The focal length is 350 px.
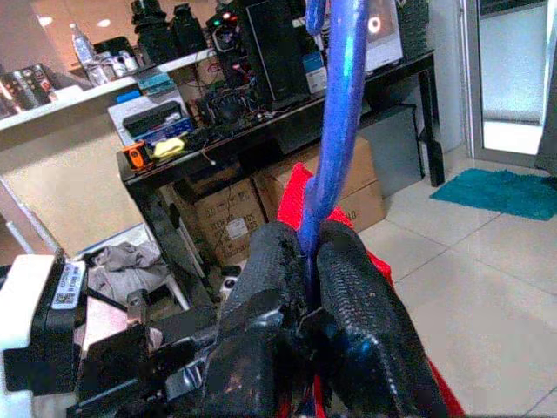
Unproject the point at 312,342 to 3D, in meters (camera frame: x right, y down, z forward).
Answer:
(0.006, 0.025, 0.062)

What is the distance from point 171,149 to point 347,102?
4.270 ft

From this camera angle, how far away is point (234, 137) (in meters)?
1.27

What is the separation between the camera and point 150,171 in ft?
3.87

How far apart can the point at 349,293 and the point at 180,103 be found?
1.70 metres

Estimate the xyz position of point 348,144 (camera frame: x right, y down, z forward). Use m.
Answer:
(0.012, -0.010, 0.061)

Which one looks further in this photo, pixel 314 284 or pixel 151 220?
pixel 151 220

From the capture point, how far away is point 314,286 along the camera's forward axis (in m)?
0.07

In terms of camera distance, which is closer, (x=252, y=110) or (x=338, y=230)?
(x=338, y=230)

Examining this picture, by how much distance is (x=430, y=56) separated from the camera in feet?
4.76

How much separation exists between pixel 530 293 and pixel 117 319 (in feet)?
3.77

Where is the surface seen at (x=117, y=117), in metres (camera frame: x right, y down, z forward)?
(-0.727, -0.391, 1.581)

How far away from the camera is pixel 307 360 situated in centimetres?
6.2

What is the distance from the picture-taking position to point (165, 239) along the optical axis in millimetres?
1291

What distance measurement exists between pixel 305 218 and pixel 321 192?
0.01 meters

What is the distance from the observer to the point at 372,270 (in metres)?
0.07

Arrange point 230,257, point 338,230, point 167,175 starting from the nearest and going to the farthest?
1. point 338,230
2. point 167,175
3. point 230,257

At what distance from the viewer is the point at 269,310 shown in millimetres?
61

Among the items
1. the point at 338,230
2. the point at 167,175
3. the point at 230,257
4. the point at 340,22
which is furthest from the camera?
the point at 230,257

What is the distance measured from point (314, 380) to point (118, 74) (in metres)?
1.76

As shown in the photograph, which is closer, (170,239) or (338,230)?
(338,230)

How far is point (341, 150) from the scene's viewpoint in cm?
6.1

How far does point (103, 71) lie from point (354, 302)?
1770 mm
